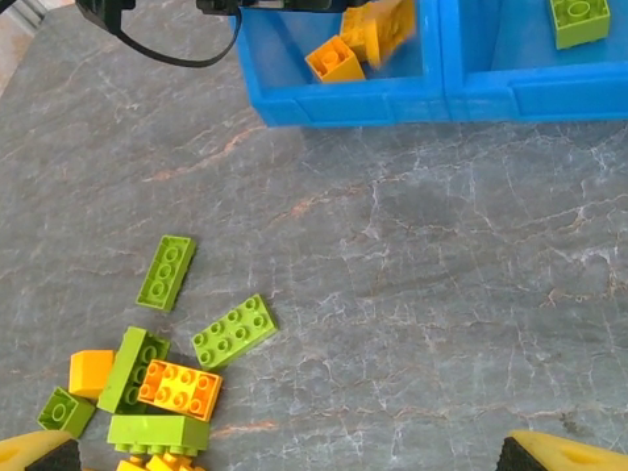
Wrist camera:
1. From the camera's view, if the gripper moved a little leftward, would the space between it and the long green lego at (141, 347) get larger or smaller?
smaller
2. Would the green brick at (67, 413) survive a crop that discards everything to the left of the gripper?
no
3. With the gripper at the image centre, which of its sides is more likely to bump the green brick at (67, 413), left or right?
left
